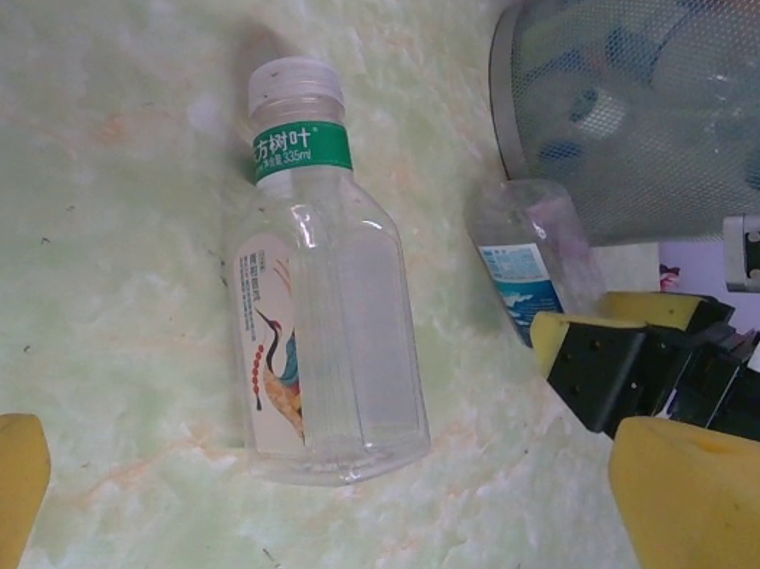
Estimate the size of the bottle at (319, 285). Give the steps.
True size ≈ 16.0 cm
Opposite edges: (293, 58), (343, 483)
Size in pixels = √((343 - 293)² + (483 - 58)²) = 428 px
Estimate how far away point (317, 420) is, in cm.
18.7
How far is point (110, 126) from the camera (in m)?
0.20
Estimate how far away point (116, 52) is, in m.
0.21
